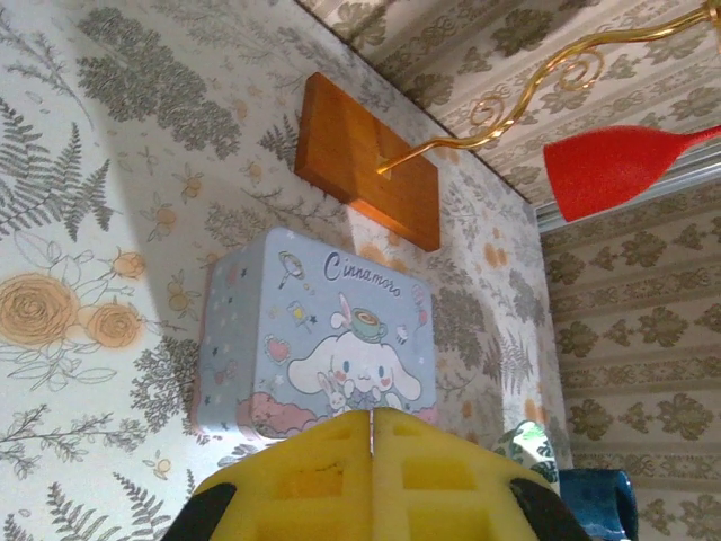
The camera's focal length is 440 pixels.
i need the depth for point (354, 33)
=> 528 mm
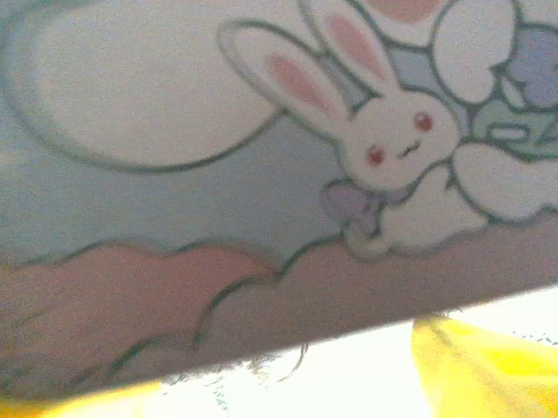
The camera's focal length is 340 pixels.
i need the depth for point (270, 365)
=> 127 mm
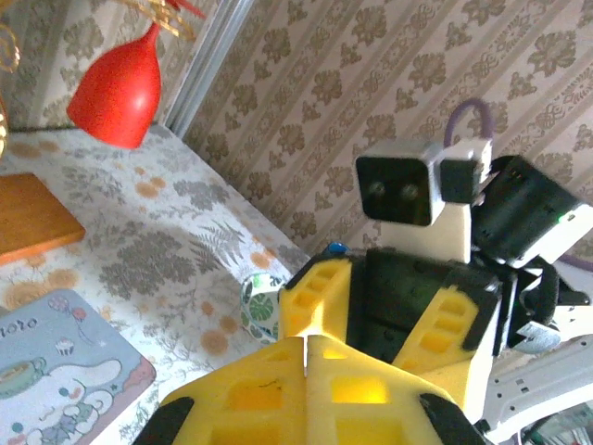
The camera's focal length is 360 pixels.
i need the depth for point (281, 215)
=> 861 mm
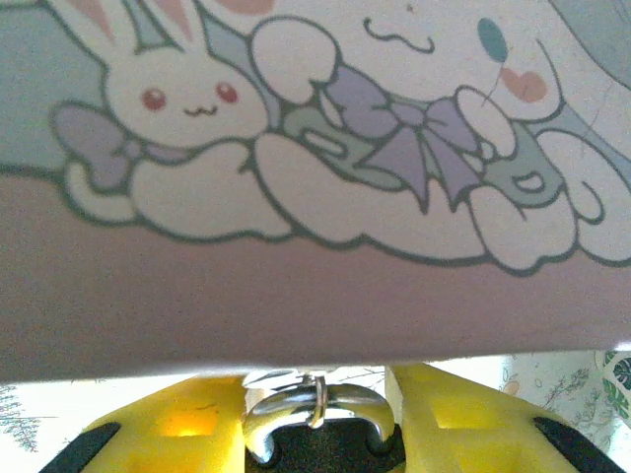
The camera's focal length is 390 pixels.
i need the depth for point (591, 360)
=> 267 mm
